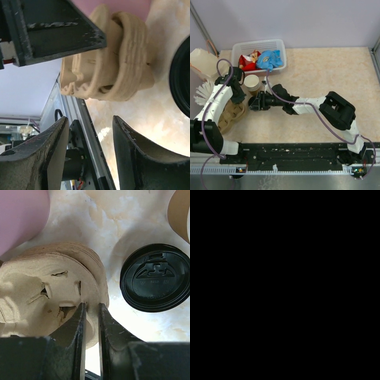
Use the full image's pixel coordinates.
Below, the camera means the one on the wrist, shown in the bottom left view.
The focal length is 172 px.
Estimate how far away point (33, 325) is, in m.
0.18
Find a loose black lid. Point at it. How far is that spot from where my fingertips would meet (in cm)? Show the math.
Where the fingertips would meet: pixel (92, 307), depth: about 14.9 cm
Loose black lid: pixel (158, 277), depth: about 22.3 cm
Ahead = object depth - fingertip depth = 22.3 - 14.9 = 7.4 cm
Right of the fingertips: about 8.6 cm
Down from the fingertips: about -2.9 cm
Straight-line distance = sqrt(ahead^2 + right^2 + down^2) = sqrt(7.4^2 + 8.6^2 + (-2.9)^2) = 11.7 cm
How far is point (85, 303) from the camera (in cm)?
14.9
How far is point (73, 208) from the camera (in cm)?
21.5
